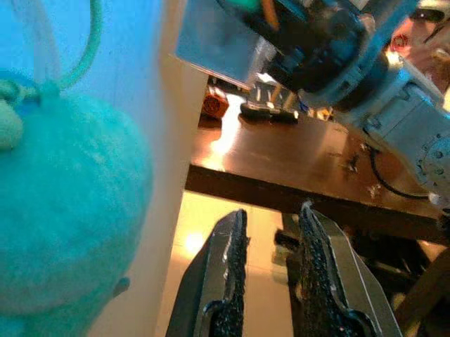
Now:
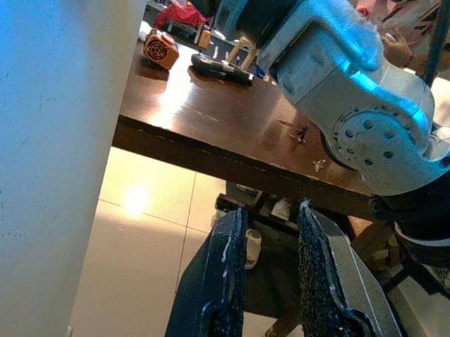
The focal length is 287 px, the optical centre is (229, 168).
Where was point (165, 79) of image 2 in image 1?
[219, 127]
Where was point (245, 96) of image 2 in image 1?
[293, 133]
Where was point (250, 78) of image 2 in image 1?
[296, 117]
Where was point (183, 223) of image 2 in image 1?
hidden
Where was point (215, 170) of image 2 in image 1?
[272, 205]
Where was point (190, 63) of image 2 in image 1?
[240, 111]
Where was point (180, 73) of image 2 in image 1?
[231, 120]
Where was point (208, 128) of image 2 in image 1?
[262, 167]
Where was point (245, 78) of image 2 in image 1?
[291, 117]
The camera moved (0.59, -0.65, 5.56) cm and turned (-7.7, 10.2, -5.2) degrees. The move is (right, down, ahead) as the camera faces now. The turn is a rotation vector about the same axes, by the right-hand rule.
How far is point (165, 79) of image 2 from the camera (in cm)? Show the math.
Match in image 1: (219, 127)
Lens distortion: small
Corrected for the turn = (219, 127) rotated by (7.7, -10.2, 5.2) degrees = (172, 82)
Parallax in x = 172 − 165 = 7 px, too small to triangulate
Estimated depth ≈ 64.4 cm
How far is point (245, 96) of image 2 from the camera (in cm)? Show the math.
Match in image 1: (293, 133)
Lens distortion: small
Corrected for the turn = (293, 133) rotated by (7.7, -10.2, 5.2) degrees = (246, 98)
Parallax in y = 98 − 96 = 2 px, too small to triangulate
Estimated depth ≈ 79.5 cm
